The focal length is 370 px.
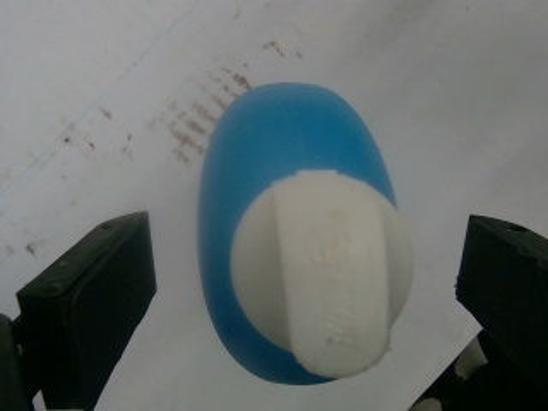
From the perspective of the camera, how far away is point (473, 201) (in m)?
0.263

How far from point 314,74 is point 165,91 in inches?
4.07

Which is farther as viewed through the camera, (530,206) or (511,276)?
(530,206)

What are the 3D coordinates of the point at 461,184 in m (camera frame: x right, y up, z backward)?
(0.132, 0.015, -0.263)

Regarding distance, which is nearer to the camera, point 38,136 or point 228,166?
point 228,166

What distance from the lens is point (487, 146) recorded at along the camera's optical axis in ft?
0.869

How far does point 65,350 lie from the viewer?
6.3 centimetres

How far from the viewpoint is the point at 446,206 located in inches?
10.30

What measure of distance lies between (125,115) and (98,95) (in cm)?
2.3

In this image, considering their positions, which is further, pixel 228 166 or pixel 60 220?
pixel 60 220

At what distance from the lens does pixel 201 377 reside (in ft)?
0.810

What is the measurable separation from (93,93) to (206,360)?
0.196m

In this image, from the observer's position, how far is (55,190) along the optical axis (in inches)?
9.63

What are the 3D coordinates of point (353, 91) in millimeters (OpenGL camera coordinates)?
(55, 79, -260)

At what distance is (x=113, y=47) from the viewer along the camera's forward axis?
0.251 metres

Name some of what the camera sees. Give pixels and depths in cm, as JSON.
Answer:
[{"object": "blue bottle", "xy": [273, 154], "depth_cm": 8.2}, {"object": "white cap", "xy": [324, 271], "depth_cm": 5.6}]

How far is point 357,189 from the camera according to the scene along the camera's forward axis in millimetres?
64
